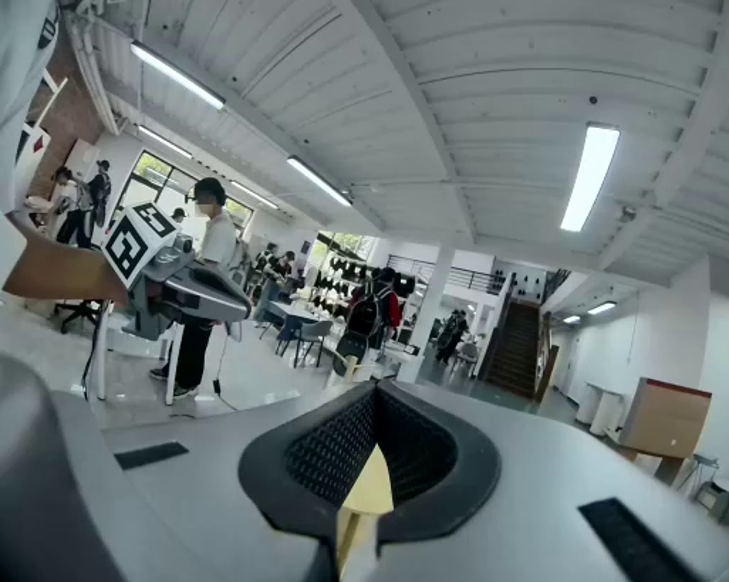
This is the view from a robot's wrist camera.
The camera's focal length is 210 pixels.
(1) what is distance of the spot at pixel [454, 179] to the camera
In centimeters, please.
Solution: Depth: 200.9 cm.
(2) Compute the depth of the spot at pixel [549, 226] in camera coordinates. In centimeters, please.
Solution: About 211.8 cm from the camera.
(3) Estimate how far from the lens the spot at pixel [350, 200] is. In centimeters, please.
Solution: The depth is 312.6 cm.
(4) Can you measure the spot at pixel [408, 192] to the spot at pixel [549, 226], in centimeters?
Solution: Looks like 200.1 cm.
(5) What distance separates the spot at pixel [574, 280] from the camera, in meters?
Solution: Looks like 2.964 m.
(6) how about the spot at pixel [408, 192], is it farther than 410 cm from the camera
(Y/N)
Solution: N
